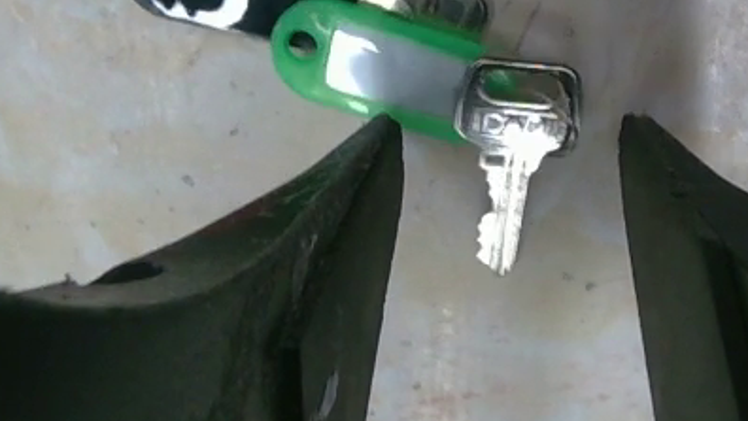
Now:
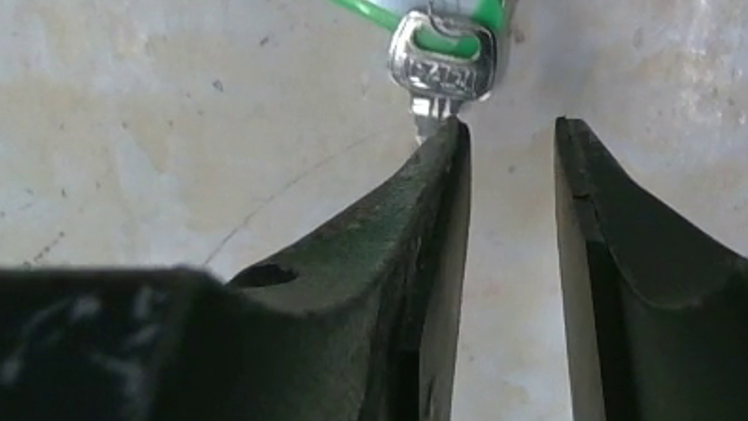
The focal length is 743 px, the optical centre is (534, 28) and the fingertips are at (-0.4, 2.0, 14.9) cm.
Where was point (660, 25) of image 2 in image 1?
[666, 101]
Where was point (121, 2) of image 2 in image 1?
[80, 96]
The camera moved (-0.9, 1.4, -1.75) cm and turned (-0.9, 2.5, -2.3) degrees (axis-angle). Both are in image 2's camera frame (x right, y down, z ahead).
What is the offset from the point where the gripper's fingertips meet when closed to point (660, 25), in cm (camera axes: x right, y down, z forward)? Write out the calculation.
In image 1: (666, 101)
Lens distortion: small
Corrected for the turn = (666, 101) rotated by (0.9, -2.5, 2.3) degrees = (630, 93)
Disparity in y = 93 - 25 = 68 px
Pixels from centre = 93 - 28 = 65 px
Depth = (focal length × move down - pixels from centre × move ahead) / disparity = (743 × 1.4 - 65 × (-1.75)) / 68 = (1040.2 - (-113.75)) / 68 = 1153.95 / 68 = 17.0 cm
Right of the camera = (x - centre x) × depth / focal length = (660 - 534) × 17.0 / 743 = 2.9 cm
Down from the camera = (y - centre y) × depth / focal length = (25 - 28) × 17.0 / 743 = -0.1 cm
Offset = (right, down, depth) - fingertips = (2.9, -0.1, 17.0) - (-0.4, 2.0, 14.9) = (3.3, -2.1, 2.1) cm
Between the fingers? no
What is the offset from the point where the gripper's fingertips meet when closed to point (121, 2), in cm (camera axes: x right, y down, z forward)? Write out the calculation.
In image 1: (80, 96)
Lens distortion: small
Corrected for the turn = (80, 96) rotated by (0.9, -2.5, 2.3) degrees = (33, 67)
Disparity in x = 33 - 121 = -88 px
Pixels from centre = 33 - 534 = -501 px
Depth = (focal length × move right - pixels from centre × move ahead) / disparity = (743 × (-0.9) - (-501) × (-1.75)) / (-88) = (-668.7 - 876.75) / (-88) = -1545.45 / (-88) = 17.6 cm
Right of the camera = (x - centre x) × depth / focal length = (121 - 534) × 17.6 / 743 = -9.8 cm
Down from the camera = (y - centre y) × depth / focal length = (2 - 28) × 17.6 / 743 = -0.6 cm
Offset = (right, down, depth) - fingertips = (-9.8, -0.6, 17.6) - (-0.4, 2.0, 14.9) = (-9.4, -2.6, 2.7) cm
Between the fingers? no
